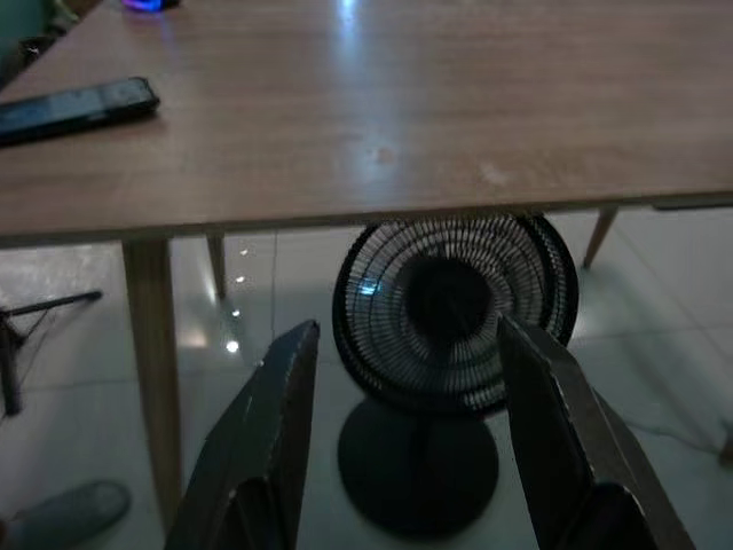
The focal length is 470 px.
Out of the point at column 202, row 462 and the point at column 72, row 126, which is closer in?
the point at column 202, row 462
Give the pixel coordinates of a black floor fan. It may not be in the frame, in which case answer "skip".
column 454, row 309
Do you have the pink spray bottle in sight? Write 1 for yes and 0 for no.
0
Is the point at column 55, row 107 located more distant from the camera compared to the point at column 404, row 229? Write 1 for yes and 0 for no.
0
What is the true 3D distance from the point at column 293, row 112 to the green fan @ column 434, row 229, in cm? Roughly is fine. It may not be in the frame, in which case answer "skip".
skip
